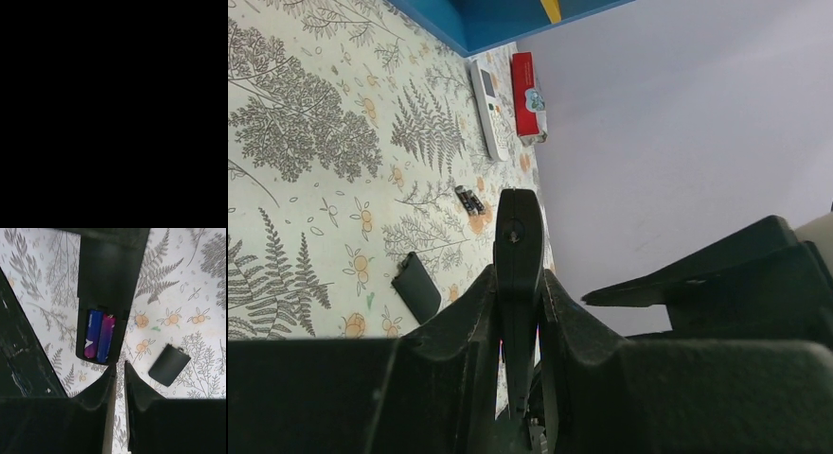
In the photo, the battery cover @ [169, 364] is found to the right of the gripper.
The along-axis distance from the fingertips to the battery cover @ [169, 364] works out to 66 millimeters.
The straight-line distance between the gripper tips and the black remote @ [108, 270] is 74 millimeters.
